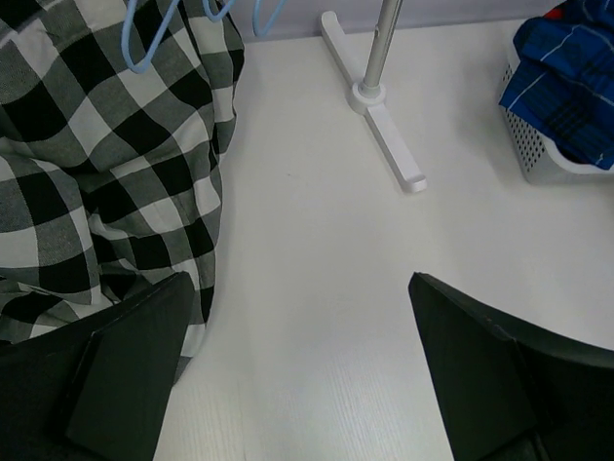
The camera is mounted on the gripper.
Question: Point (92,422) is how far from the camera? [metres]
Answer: Approximately 0.08 m

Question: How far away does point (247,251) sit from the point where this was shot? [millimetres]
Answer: Approximately 513 mm

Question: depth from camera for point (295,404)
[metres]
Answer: Approximately 0.44 m

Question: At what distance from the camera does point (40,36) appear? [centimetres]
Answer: Approximately 30 cm

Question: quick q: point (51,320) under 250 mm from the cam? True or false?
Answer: False

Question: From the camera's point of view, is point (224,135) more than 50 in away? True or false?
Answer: False

